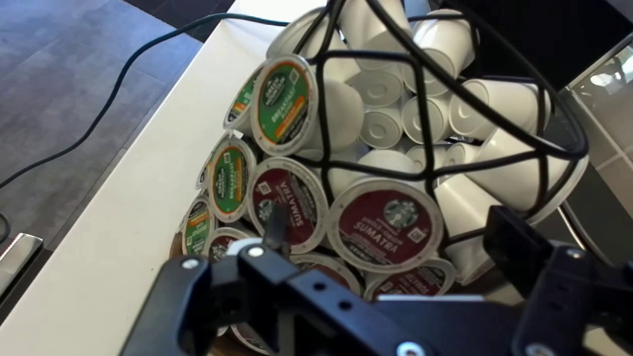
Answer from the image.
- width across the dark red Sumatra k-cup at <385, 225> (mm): 49
